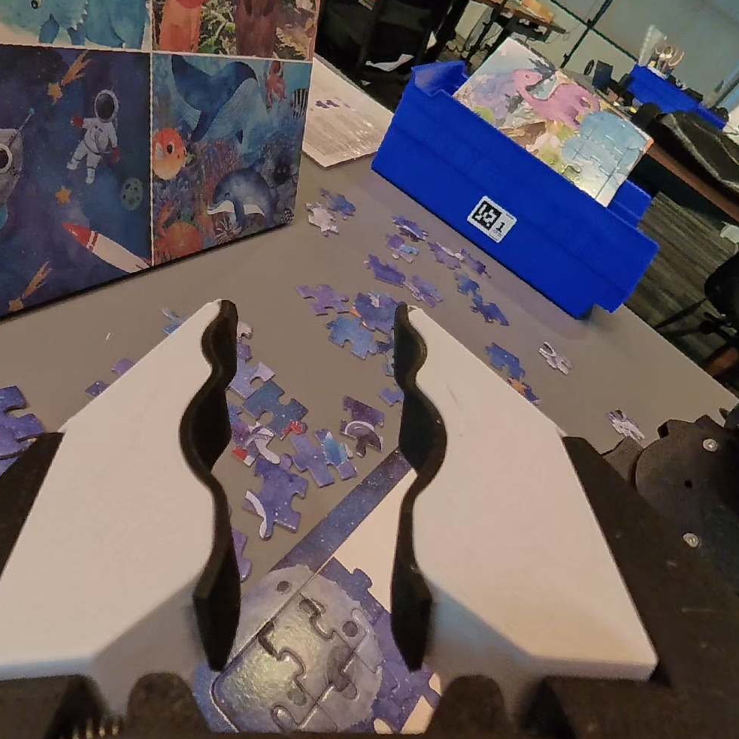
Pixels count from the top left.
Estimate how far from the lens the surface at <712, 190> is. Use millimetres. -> 1576 millimetres
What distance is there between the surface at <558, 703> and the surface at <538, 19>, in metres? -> 4.951 metres
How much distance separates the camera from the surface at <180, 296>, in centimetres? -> 33.6 centimetres
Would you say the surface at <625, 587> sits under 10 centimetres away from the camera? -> Yes
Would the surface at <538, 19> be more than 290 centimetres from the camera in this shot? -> Yes
